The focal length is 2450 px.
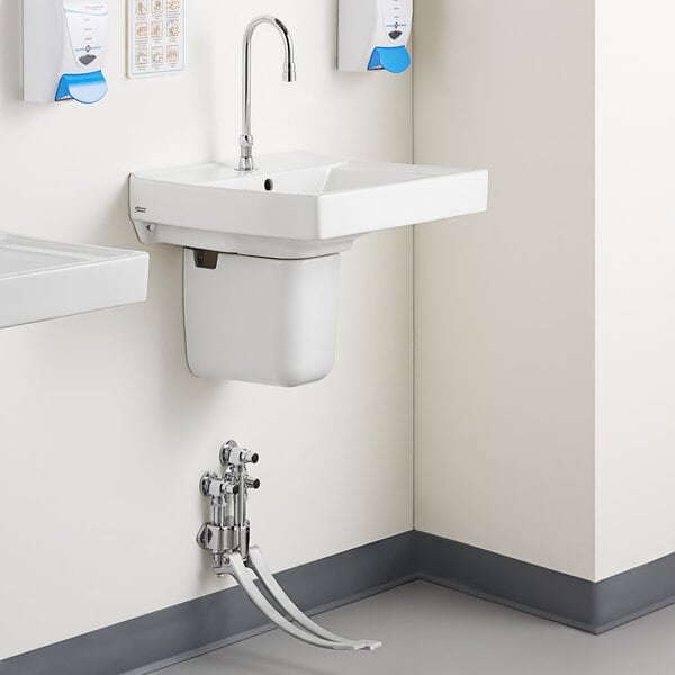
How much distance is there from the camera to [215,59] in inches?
194

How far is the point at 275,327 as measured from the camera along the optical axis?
473 cm

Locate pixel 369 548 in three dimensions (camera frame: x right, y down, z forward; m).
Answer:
(0.08, 0.50, 5.75)

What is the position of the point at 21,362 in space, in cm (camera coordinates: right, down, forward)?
(-58, 5, 447)

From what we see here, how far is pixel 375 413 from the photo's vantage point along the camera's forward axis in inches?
224

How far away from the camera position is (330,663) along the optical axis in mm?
5086

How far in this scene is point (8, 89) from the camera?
4340 mm

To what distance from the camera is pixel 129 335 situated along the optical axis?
4.80 m

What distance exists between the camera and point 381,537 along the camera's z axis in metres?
5.81

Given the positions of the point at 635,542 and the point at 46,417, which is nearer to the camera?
the point at 46,417

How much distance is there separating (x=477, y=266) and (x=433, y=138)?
1.04 ft

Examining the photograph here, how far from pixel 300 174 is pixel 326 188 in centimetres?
11

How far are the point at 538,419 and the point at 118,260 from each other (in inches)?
71.5

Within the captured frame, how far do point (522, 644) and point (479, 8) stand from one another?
4.58 feet

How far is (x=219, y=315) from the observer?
15.9 feet

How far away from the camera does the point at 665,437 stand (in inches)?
217

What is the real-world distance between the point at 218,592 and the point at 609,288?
1051 mm

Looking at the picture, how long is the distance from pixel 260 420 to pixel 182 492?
0.31m

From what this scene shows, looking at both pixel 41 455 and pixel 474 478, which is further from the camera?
pixel 474 478

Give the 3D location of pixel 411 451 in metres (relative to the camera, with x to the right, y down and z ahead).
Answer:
(0.18, 0.28, 5.89)

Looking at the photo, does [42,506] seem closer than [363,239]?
Yes
